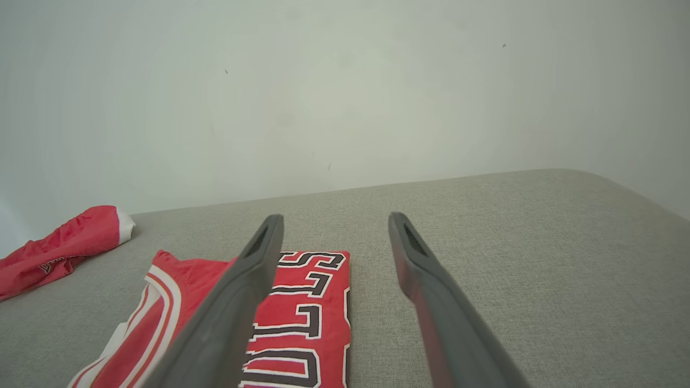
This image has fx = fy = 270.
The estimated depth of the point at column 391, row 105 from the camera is 56.9 cm.
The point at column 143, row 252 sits 38.1 cm from the camera.
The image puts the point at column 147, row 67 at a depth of 58.8 cm.
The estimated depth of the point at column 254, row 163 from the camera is 66.4 cm.
